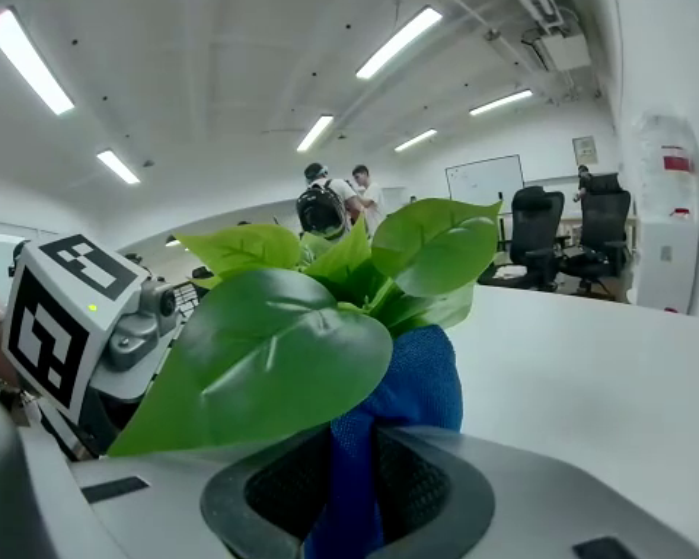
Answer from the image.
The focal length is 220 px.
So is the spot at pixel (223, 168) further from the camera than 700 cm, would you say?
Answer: no
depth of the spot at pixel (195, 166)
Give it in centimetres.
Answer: 373 cm
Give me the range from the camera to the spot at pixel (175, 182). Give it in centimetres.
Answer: 363 cm
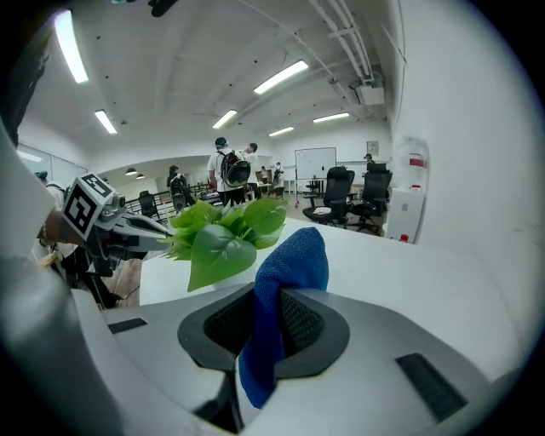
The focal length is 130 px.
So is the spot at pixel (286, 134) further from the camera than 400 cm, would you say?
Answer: yes
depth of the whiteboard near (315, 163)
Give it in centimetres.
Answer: 349 cm
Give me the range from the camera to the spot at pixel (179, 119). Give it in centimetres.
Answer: 312 cm
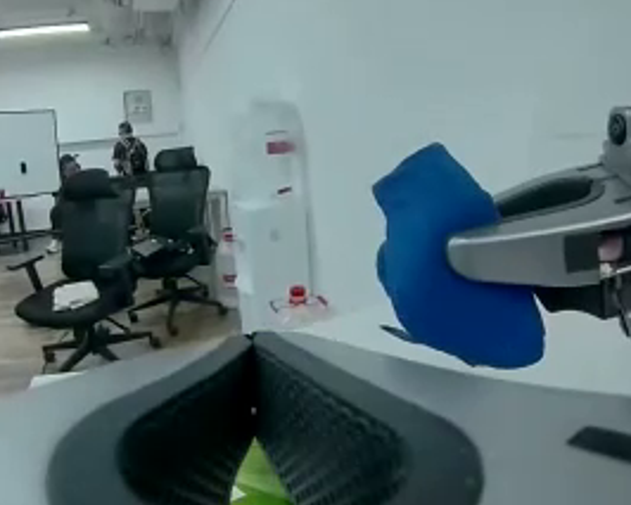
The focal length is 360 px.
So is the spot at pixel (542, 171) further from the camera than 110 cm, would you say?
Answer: no
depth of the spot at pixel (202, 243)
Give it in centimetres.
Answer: 221 cm
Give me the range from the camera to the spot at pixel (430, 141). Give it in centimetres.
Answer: 91 cm
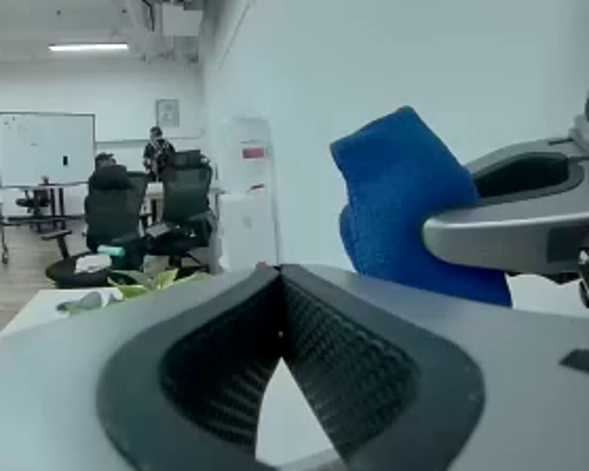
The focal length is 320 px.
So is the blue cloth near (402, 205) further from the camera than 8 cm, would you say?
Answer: yes
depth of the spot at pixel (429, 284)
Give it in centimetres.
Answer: 16 cm
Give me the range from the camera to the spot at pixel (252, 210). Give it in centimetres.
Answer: 178 cm
